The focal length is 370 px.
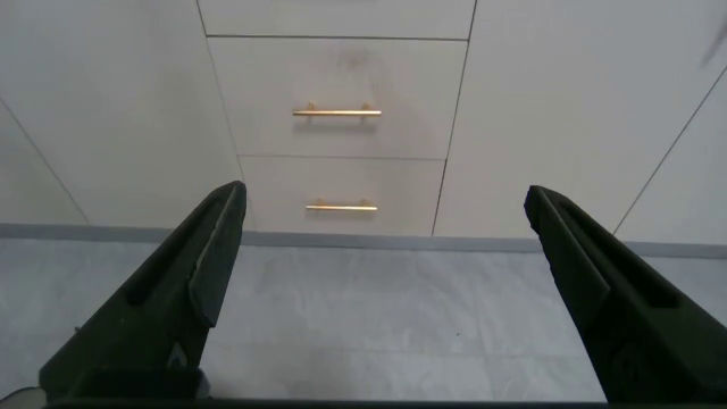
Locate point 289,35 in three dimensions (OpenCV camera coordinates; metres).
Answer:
(-0.108, -0.254, 0.560)

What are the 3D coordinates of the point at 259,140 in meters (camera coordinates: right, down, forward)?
(-0.189, -0.118, 0.694)

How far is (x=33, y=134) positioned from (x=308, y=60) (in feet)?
1.906

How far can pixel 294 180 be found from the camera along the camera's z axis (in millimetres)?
760

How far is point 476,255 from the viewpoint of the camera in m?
0.927

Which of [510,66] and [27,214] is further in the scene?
[27,214]

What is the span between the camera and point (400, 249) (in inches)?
37.32

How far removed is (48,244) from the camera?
3.322 ft

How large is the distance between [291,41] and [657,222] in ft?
2.851

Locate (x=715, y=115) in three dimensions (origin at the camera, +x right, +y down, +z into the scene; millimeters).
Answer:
(608, -152, 632)

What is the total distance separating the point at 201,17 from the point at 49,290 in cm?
81.2

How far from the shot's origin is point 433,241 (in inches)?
36.67

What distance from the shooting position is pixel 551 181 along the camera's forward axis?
2.457 feet

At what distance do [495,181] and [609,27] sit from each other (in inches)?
12.32

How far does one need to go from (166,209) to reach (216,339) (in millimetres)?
314

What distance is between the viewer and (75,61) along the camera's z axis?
0.607m

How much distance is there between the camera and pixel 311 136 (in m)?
0.683

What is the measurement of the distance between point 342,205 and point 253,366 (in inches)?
14.93

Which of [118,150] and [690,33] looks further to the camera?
[118,150]

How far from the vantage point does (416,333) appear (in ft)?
2.615
